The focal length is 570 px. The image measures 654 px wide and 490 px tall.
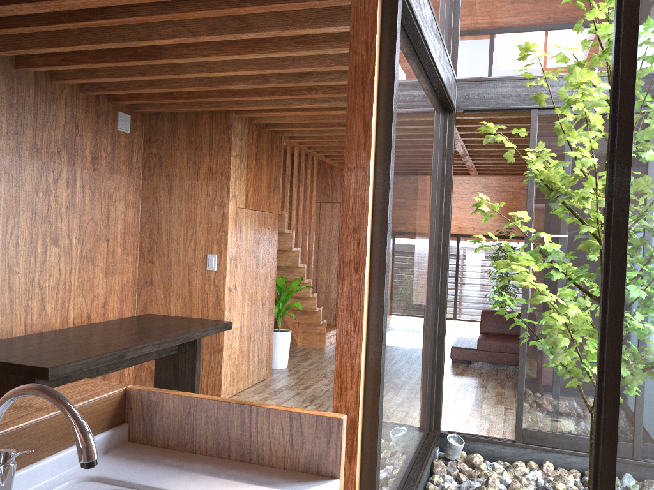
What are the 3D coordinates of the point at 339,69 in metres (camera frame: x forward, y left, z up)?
(3.21, -0.02, 1.01)

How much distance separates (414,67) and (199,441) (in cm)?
211

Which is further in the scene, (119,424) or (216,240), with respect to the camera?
(216,240)

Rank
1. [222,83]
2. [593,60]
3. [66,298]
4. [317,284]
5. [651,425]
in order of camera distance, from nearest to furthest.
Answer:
[651,425] < [593,60] < [222,83] < [66,298] < [317,284]

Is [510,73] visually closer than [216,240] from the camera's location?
Yes

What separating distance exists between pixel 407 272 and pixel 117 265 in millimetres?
2646

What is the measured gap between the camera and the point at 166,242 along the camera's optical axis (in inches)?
183

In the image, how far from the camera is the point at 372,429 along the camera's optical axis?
2054 millimetres

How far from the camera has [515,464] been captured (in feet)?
12.4

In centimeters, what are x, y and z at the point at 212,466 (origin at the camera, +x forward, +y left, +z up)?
(126, 28, -49)

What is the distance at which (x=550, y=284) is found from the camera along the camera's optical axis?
12.5 ft

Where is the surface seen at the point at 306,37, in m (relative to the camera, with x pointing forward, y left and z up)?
(2.92, 0.16, 1.09)

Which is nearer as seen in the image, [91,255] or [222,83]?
[222,83]

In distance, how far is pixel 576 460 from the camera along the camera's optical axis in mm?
3733

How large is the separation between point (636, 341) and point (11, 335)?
3.49 metres

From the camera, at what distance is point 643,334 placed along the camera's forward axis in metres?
1.77

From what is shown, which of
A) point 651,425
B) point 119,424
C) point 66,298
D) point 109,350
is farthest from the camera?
point 66,298

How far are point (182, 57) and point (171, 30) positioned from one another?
305 mm

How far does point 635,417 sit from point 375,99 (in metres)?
1.35

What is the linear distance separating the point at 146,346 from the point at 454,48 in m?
2.83

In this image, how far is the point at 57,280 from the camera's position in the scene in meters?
3.90

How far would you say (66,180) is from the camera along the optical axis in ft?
12.9

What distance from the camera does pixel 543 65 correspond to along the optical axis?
3.82 m
